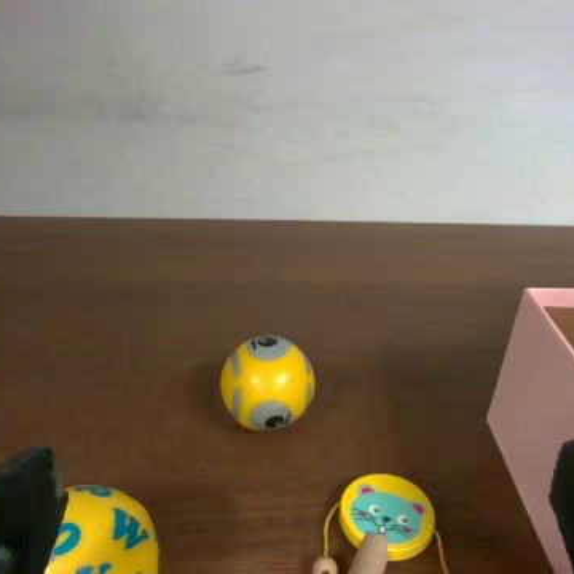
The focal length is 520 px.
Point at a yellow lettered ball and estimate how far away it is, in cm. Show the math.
Location: (267, 381)
Opposite edges: (233, 417), (300, 350)
Size in pixels = √((300 - 233)² + (417 - 350)²) = 95 px
Physical size ≈ 5.7 cm
Distance = focal length × physical size / size in pixels = 520 × 5.7 / 95 = 31.2 cm
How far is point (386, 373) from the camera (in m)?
0.386
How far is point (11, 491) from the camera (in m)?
0.080
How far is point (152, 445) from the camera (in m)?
0.317
